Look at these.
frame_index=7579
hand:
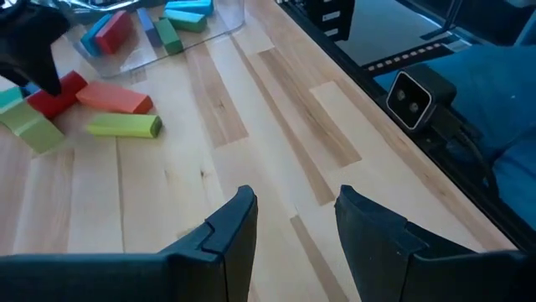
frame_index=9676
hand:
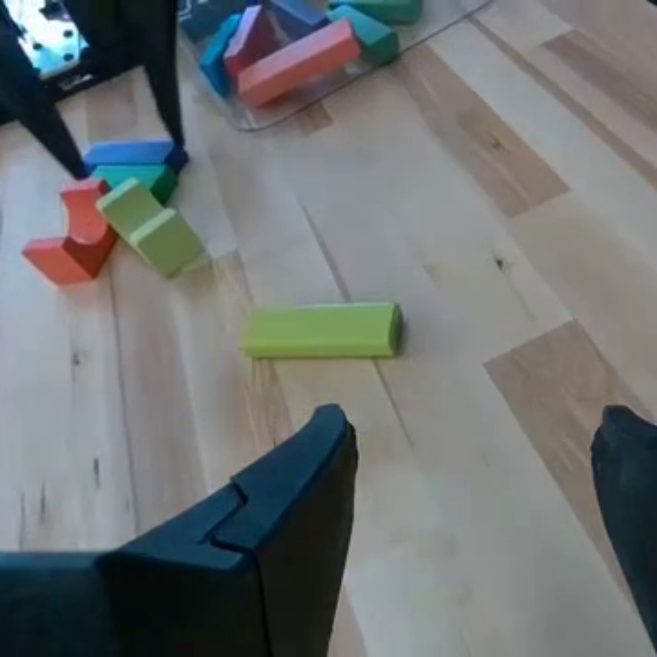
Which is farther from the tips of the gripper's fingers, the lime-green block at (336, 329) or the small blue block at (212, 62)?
the small blue block
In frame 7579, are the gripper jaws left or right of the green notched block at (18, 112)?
right
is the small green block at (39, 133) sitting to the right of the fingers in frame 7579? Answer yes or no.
no
